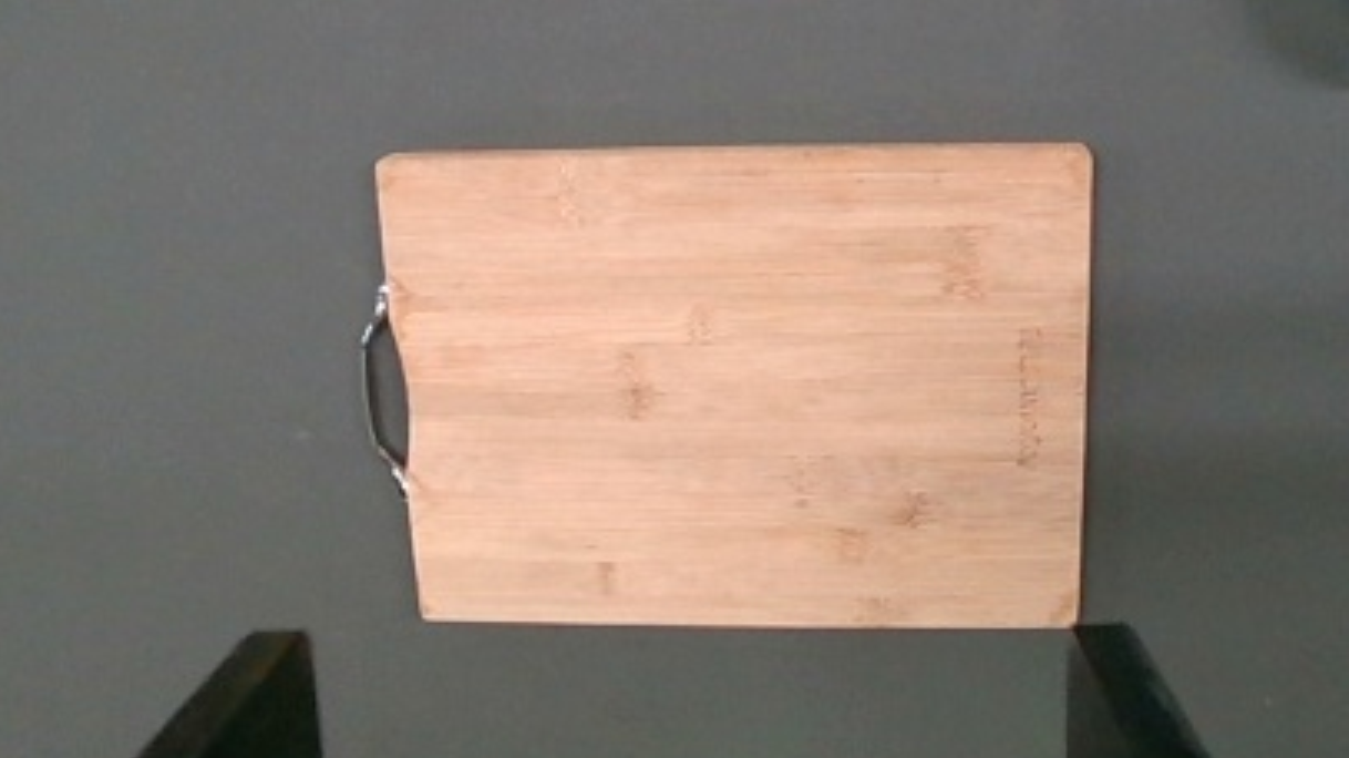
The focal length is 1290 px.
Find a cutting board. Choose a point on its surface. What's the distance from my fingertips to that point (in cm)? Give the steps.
Where the fingertips would meet: at (696, 710), depth ≈ 16.4 cm
Cutting board: at (726, 383), depth ≈ 61.9 cm
Forward = object depth − fingertip depth = 61.9 − 16.4 = 45.5 cm
Right of the fingertips ≈ -1.4 cm
Down from the fingertips ≈ 1.5 cm
Straight-line distance = √(forward² + right² + down²) = √(45.5² + (-1.4)² + 1.5²) = 45.5 cm
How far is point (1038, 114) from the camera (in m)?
0.59
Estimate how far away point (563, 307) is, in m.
0.62
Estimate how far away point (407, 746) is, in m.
0.69
